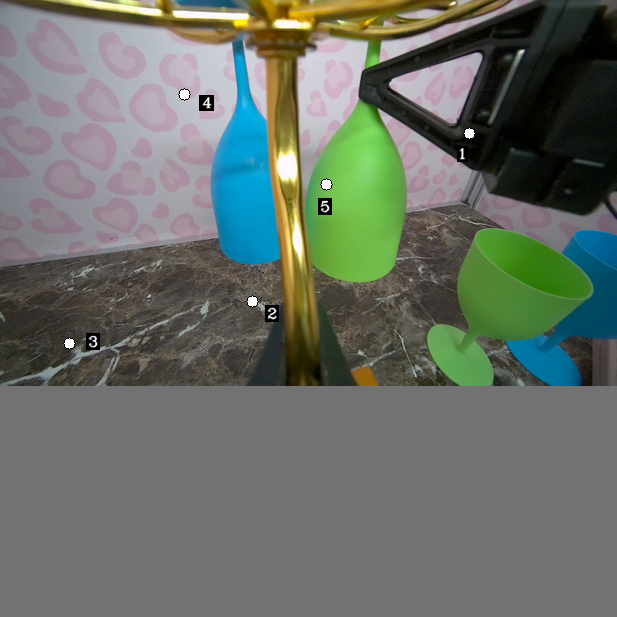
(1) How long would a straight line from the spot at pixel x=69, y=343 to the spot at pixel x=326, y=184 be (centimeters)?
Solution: 39.9 centimetres
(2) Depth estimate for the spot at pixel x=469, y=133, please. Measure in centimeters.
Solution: 10.5 centimetres
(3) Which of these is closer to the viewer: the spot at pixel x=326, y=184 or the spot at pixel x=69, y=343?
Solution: The spot at pixel x=326, y=184
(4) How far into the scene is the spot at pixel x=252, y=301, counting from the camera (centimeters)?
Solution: 34.4 centimetres
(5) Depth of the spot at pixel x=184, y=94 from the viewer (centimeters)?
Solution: 37.4 centimetres
